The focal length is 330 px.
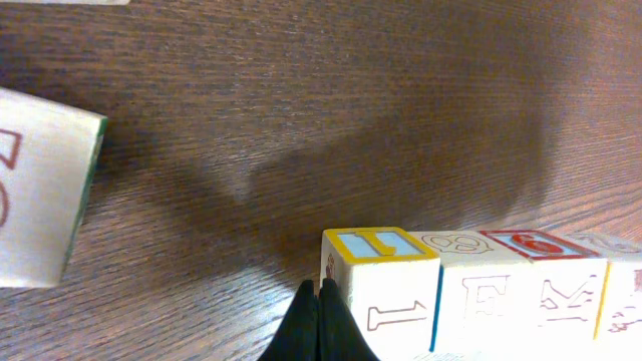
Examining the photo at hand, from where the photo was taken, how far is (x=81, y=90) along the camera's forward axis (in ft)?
0.246

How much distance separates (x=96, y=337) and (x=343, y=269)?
6.8cm

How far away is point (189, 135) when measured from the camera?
0.089 metres

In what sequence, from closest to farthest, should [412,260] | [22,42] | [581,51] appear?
1. [22,42]
2. [412,260]
3. [581,51]

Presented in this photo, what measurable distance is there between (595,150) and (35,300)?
30.5 centimetres

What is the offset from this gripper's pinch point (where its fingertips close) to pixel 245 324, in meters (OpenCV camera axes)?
(-0.024, 0.013, 0.011)

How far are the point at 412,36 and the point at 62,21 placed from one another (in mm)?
108

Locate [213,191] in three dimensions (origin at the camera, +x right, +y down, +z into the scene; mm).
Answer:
(-31, 3, 94)

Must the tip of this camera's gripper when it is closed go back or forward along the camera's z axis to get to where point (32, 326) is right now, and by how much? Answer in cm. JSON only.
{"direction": "back", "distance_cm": 1.8}

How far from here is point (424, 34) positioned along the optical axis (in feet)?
0.417

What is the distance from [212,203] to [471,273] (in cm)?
8.0

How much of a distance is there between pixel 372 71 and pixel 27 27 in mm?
95

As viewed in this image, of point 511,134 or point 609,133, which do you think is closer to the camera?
point 511,134

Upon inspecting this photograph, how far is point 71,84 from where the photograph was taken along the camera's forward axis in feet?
0.242

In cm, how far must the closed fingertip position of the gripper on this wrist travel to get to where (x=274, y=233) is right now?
2.5

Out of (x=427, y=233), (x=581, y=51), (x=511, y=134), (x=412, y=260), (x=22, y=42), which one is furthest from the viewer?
(x=581, y=51)

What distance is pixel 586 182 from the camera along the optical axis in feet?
0.745

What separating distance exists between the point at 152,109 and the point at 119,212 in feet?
0.090

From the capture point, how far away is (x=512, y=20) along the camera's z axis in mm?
155

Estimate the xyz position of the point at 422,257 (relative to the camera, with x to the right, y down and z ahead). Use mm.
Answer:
(30, 22, 96)

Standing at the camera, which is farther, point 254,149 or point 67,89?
point 254,149

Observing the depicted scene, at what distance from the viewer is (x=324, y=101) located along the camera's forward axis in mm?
109

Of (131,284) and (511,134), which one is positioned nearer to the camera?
(131,284)

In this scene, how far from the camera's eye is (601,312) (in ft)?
0.357

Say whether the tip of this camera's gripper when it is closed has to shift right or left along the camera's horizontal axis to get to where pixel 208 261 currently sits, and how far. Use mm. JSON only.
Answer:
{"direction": "left", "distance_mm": 33}

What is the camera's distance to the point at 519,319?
0.103 meters

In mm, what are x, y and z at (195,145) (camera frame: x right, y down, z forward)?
(-35, -10, 90)
